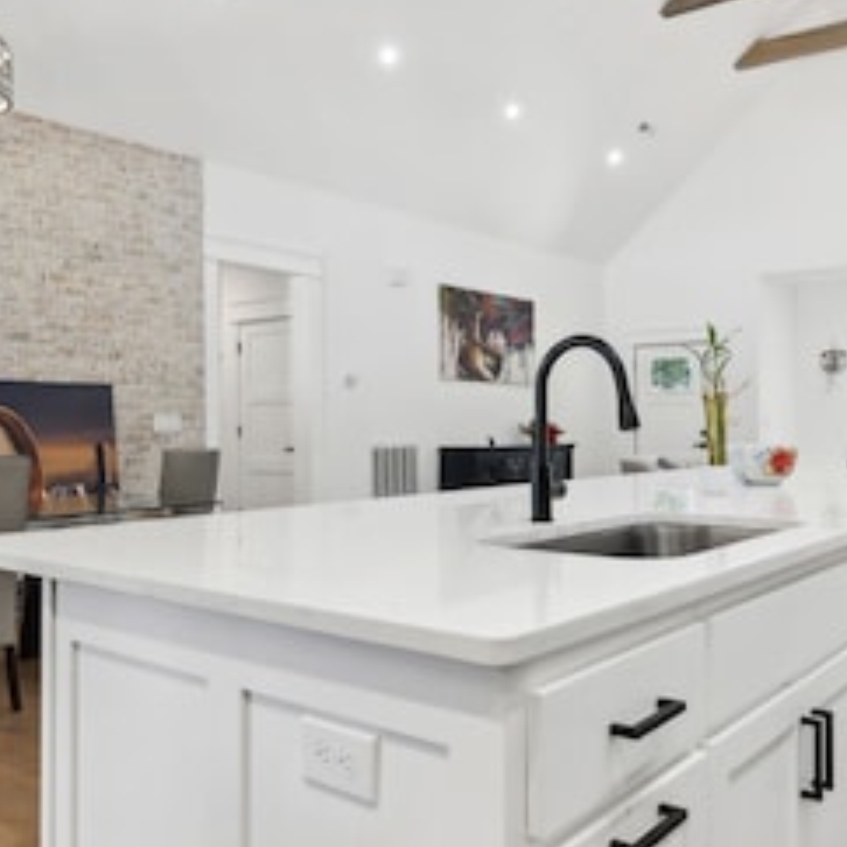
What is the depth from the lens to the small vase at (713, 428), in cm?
302.5
